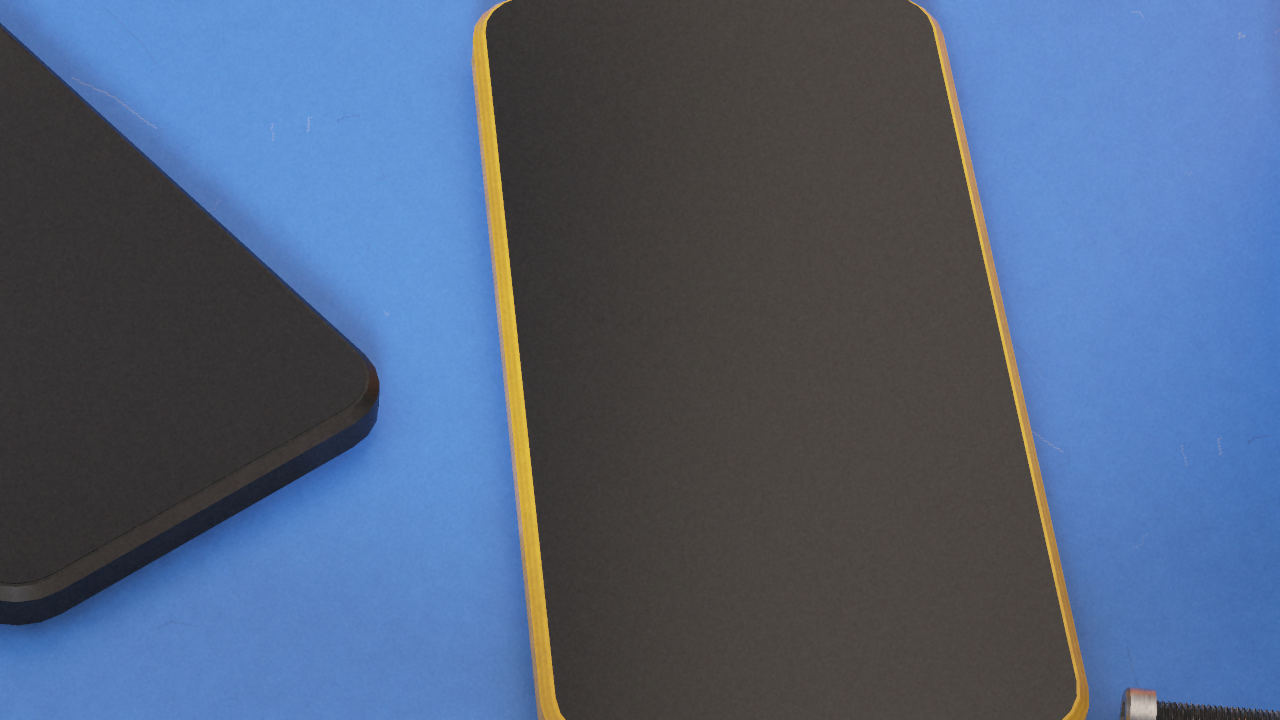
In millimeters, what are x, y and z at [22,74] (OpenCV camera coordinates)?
(-97, -45, 643)

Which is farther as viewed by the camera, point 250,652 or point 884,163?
point 884,163

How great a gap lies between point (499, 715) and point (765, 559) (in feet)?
0.15

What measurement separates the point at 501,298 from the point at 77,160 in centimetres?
7.0

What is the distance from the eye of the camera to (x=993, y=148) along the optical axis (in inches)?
25.94

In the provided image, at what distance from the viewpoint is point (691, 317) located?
0.61 meters

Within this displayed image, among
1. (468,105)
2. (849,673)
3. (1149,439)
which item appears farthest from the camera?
(468,105)

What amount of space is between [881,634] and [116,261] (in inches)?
5.18

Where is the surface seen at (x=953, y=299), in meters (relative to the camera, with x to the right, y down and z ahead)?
(0.048, -0.009, 0.622)

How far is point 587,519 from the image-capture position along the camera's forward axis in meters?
0.58

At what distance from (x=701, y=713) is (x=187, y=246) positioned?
0.12 m

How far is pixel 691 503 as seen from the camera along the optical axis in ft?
1.93

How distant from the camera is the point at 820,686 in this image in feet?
1.86

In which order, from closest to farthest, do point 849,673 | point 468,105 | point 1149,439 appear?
point 849,673 < point 1149,439 < point 468,105

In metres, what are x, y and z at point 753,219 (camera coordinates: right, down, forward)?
(0.018, -0.022, 0.631)

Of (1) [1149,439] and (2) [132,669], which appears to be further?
(1) [1149,439]

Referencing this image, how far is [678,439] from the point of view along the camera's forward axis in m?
0.60

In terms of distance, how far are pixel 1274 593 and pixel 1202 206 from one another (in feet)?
0.27

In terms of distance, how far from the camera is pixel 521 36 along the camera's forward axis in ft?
2.16

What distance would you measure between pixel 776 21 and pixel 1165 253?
75 mm

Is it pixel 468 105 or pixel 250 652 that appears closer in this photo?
pixel 250 652

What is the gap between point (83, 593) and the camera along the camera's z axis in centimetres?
57.6

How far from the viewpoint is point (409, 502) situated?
59.6cm
